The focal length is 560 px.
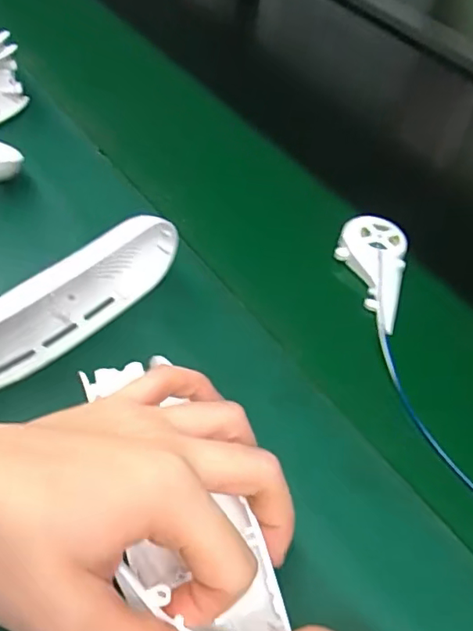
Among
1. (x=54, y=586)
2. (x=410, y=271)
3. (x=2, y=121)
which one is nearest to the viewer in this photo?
(x=54, y=586)

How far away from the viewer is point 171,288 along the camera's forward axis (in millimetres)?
367

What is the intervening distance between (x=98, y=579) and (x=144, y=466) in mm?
36

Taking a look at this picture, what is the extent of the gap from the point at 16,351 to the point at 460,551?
25.4 centimetres

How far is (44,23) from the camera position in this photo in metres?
0.81

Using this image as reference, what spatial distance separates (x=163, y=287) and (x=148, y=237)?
34 millimetres

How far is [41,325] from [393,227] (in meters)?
0.24

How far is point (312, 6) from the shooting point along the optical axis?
31.11 inches

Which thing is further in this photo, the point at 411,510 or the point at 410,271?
the point at 410,271

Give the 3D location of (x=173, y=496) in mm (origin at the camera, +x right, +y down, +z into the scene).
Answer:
(-20, 57, 170)

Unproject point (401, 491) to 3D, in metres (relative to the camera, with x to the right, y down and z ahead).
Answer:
(0.084, 0.090, 0.276)

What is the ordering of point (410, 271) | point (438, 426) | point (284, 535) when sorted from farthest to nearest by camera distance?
1. point (410, 271)
2. point (438, 426)
3. point (284, 535)

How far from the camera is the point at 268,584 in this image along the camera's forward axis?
20.9 cm

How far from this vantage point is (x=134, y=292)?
1.150ft

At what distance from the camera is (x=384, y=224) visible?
1.322ft

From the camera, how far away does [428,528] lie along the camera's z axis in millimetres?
263

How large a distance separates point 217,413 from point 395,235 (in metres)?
0.23

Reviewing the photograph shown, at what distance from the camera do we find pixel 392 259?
38.1 centimetres

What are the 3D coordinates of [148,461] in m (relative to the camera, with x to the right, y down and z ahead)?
(-0.029, 0.048, 0.178)

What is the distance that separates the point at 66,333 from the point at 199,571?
189 mm

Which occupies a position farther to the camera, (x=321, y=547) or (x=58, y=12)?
(x=58, y=12)

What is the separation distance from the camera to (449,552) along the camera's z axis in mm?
256

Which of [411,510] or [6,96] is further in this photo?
[6,96]
